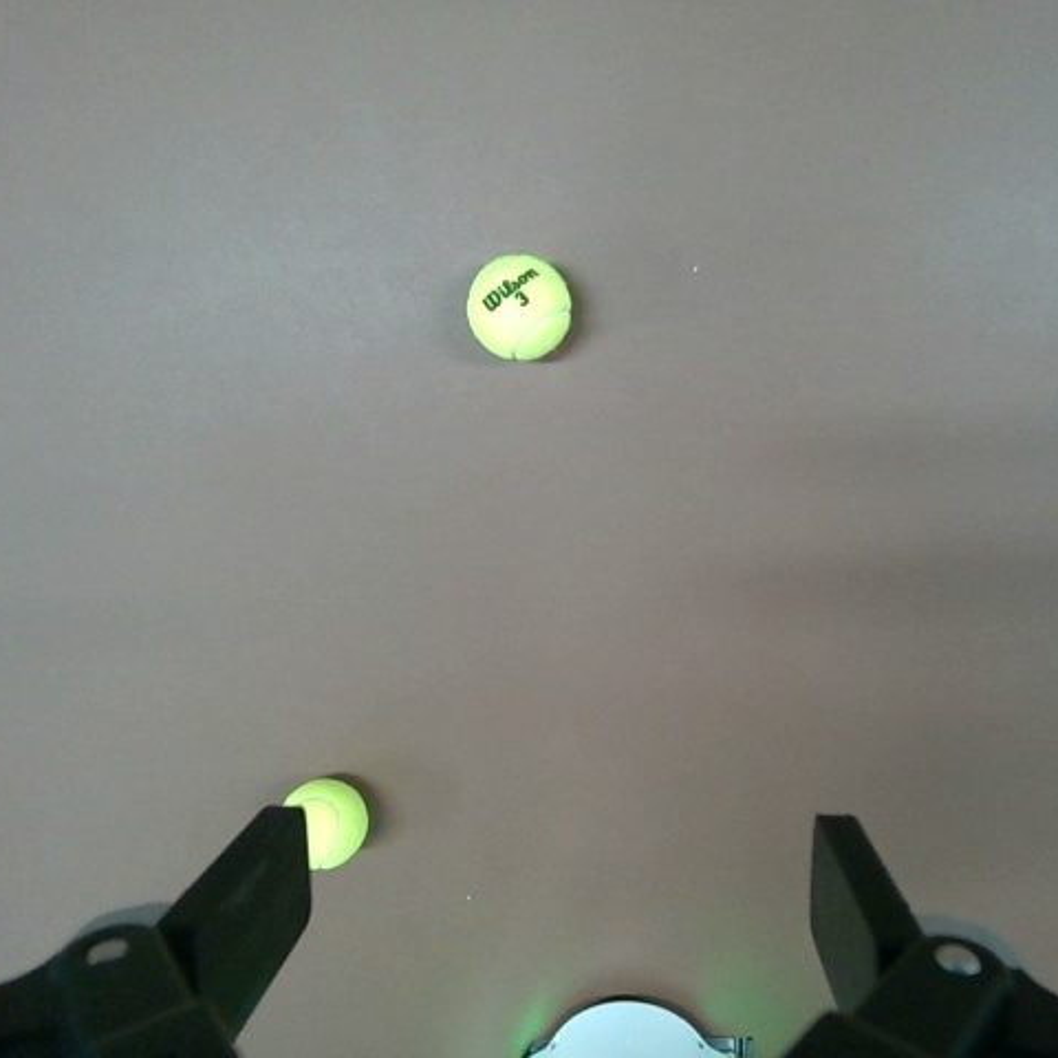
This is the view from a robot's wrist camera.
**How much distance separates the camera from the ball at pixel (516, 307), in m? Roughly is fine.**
Approx. 0.54 m.

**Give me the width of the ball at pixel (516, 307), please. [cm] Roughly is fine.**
Approx. 7 cm.

